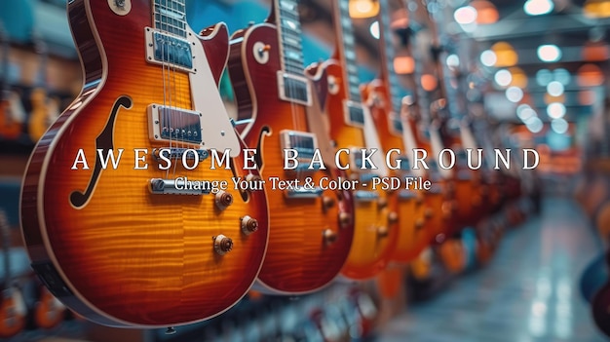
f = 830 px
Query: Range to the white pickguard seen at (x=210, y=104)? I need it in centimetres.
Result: 123.8 centimetres
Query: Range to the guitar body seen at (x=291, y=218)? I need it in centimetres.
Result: 134.2 centimetres
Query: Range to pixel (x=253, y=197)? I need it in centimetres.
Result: 124.0 centimetres
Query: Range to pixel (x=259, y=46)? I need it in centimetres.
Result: 136.0 centimetres
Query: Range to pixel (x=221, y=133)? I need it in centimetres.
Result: 123.2 centimetres
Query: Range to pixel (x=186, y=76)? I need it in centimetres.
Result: 121.4 centimetres
